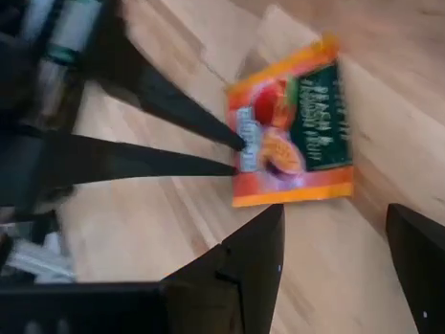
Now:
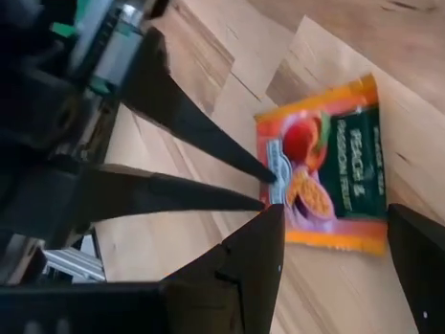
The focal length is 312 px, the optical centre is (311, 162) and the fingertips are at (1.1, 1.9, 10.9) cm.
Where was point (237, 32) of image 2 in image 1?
[206, 19]
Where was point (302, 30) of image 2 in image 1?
[268, 16]
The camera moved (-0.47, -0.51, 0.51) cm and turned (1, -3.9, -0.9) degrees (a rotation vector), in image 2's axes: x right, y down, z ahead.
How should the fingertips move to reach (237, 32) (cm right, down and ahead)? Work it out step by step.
Same point in image 1: (206, 19)
Lens distortion: small
With the camera's turn undone = (206, 19) rotated by (-1, 3.9, 0.9) degrees = (232, 27)
Parallax in x = 232 - 237 = -5 px, too small to triangulate
Estimated depth ~ 18.1 cm
Right of the camera = (x - centre x) * depth / focal length = (237 - 311) * 18.1 / 312 = -4.3 cm
Down from the camera = (y - centre y) * depth / focal length = (32 - 162) * 18.1 / 312 = -7.5 cm
From the fingertips = (right, down, depth) - fingertips = (-4.3, -7.5, 18.1) - (1.1, 1.9, 10.9) = (-5.4, -9.4, 7.2) cm
Between the fingers? no
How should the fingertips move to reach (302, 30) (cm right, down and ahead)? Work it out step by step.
Same point in image 1: (268, 16)
Lens distortion: small
With the camera's turn undone = (268, 16) rotated by (-1, 3.9, 0.9) degrees = (292, 23)
Parallax in x = 292 - 302 = -10 px
Pixels from centre = 292 - 311 = -19 px
Depth = (focal length * move right - pixels from centre * move ahead) / parallax = (312 * (-0.47) - (-19) * 0.51) / (-10) = (-146.64 - (-9.69)) / (-10) = -136.95 / (-10) = 13.7 cm
Right of the camera = (x - centre x) * depth / focal length = (302 - 311) * 13.7 / 312 = -0.4 cm
Down from the camera = (y - centre y) * depth / focal length = (30 - 162) * 13.7 / 312 = -5.8 cm
From the fingertips = (right, down, depth) - fingertips = (-0.4, -5.8, 13.7) - (1.1, 1.9, 10.9) = (-1.5, -7.7, 2.8) cm
Between the fingers? no
